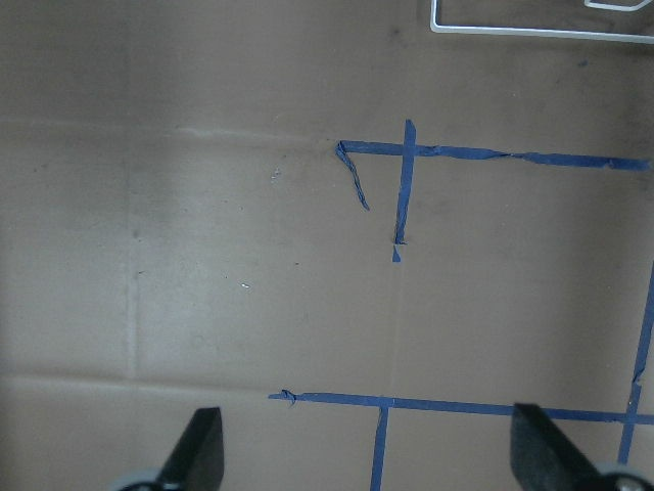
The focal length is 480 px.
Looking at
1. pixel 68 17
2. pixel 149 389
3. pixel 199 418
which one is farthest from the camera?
pixel 149 389

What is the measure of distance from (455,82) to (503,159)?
3.17 inches

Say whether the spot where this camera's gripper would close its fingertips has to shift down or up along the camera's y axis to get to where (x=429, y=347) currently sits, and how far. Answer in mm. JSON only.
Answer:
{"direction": "down", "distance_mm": 40}

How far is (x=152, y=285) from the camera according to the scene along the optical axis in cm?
45.3

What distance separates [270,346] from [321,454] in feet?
0.409

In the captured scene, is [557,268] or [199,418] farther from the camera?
[557,268]

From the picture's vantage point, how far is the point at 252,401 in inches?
18.54

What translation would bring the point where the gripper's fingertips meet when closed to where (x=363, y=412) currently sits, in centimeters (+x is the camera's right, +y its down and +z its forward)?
(2.2, 10.8, 31.0)

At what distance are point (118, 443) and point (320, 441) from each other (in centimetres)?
20.6

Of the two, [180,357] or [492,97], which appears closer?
[492,97]

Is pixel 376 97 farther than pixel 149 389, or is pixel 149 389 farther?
pixel 149 389

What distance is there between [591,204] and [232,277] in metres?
0.338

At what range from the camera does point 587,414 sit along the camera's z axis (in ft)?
1.527

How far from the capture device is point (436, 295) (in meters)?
0.449

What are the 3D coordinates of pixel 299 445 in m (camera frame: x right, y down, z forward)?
(-0.029, 0.201, 0.478)

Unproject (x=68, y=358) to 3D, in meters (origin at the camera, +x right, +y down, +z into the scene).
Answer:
(-0.256, 0.111, 0.467)

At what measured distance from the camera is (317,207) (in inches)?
17.24

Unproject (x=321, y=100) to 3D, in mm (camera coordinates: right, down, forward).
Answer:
(-7, -129, 422)

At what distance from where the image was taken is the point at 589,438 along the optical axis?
470mm

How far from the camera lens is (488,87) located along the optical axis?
16.45 inches

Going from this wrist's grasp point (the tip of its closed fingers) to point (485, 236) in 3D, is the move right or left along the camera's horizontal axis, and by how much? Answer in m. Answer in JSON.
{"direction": "right", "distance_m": 0.133}

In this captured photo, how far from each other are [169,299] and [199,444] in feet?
1.159

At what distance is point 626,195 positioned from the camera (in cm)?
43.1

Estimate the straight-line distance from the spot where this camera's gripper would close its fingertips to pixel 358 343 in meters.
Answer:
0.301

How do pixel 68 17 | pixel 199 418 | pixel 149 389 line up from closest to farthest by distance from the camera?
pixel 199 418 < pixel 68 17 < pixel 149 389

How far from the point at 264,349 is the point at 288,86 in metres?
0.247

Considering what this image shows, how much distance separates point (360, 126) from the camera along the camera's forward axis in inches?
16.75
